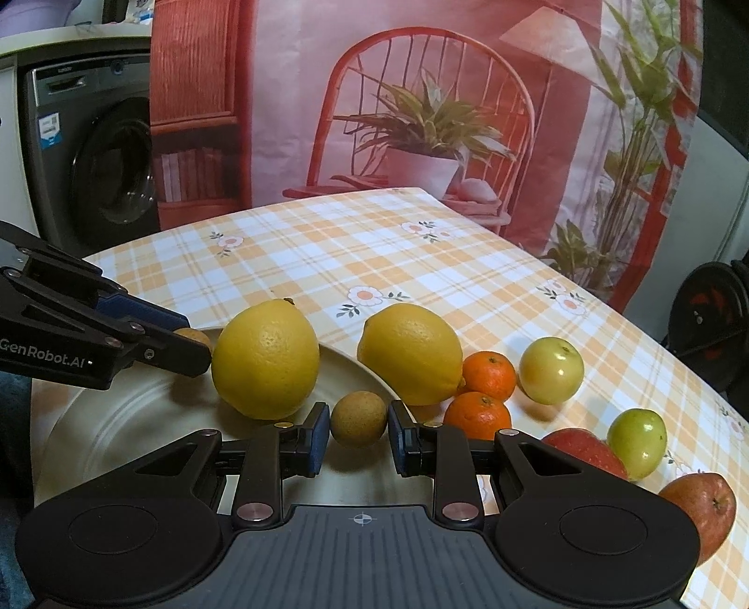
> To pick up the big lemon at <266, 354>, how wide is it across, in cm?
approximately 5.3 cm
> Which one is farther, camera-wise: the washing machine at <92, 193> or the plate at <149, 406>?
the washing machine
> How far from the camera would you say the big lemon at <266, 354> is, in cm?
approximately 15.6 cm
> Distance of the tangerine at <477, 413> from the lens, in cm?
approximately 17.3 cm
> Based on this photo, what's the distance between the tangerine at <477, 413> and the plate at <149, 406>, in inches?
approximately 7.3 in
